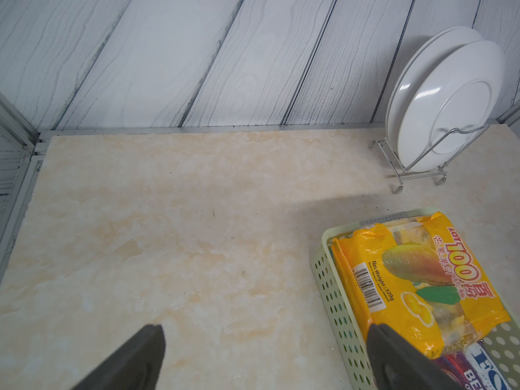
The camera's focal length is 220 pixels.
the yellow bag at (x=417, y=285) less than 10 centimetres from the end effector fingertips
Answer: No
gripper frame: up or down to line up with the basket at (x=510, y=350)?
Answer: Down
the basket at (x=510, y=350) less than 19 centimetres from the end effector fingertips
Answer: No
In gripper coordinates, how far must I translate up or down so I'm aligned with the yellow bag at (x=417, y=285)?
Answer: 9.3 centimetres down
